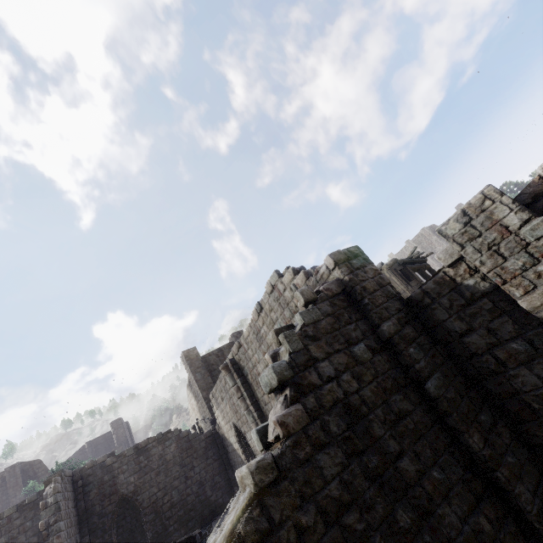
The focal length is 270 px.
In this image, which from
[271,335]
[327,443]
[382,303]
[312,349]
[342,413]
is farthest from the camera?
[382,303]

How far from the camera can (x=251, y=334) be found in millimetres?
12586

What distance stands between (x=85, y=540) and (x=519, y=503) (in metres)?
21.5

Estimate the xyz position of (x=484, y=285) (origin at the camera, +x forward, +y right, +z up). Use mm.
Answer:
(5902, 4620, -304)

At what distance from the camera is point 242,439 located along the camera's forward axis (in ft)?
56.9

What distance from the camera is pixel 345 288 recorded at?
7062 mm

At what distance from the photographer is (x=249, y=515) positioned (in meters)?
3.74

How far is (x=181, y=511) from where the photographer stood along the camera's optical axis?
58.7ft

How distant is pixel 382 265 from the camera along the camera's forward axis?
56.0 feet

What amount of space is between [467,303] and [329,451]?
4.44 meters

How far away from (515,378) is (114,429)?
48.1 metres

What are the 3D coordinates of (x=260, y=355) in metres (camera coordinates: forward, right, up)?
(12.35, -0.52, -3.80)

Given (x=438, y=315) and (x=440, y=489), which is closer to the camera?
(x=440, y=489)

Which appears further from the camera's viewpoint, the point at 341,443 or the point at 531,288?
the point at 531,288

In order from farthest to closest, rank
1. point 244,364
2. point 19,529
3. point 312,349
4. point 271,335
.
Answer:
point 19,529
point 244,364
point 271,335
point 312,349

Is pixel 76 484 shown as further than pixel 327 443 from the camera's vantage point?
Yes

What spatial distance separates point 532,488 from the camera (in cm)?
501

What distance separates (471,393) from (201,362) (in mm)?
21777

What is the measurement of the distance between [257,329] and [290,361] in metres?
6.71

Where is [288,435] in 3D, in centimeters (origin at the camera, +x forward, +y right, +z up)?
(452, 29, -273)

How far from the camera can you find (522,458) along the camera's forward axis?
17.5 ft

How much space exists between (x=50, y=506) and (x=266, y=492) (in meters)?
16.4

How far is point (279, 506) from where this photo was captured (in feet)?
12.8
